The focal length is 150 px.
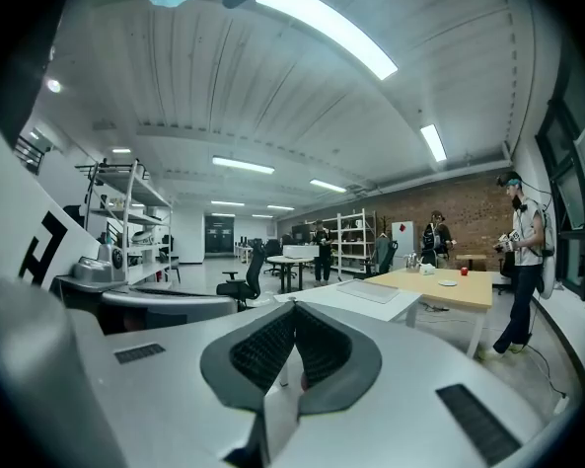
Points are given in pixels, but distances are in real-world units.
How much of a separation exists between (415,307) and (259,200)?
19.155ft

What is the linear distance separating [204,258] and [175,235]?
173.6cm

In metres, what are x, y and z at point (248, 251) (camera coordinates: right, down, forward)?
(-2.034, 0.794, 6.694)

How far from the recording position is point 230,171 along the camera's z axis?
3.519 meters

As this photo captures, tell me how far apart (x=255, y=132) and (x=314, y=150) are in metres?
1.178

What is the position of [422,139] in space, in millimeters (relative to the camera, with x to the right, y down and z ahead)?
(2223, -1608, 1774)

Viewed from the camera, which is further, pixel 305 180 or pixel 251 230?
pixel 251 230

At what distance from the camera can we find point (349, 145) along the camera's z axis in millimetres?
2425

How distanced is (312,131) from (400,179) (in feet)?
10.289

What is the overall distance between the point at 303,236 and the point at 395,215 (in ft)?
9.885

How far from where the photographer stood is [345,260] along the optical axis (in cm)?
494.8

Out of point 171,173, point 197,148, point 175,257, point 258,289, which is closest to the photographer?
point 258,289

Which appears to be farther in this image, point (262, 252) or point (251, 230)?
point (251, 230)

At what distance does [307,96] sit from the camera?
1.421 m

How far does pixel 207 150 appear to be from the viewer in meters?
2.507

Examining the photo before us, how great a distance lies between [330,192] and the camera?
493.5 centimetres

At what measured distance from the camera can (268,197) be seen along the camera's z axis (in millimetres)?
5852

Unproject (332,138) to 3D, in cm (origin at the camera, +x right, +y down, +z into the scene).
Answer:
(69.7, -165.8, 227.5)

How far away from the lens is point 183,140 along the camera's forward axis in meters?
1.878

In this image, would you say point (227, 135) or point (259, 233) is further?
point (259, 233)

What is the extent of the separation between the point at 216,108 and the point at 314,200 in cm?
443.4

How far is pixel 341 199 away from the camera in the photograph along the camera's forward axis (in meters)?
5.008

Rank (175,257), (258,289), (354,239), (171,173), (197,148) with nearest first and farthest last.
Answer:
(258,289)
(197,148)
(171,173)
(354,239)
(175,257)
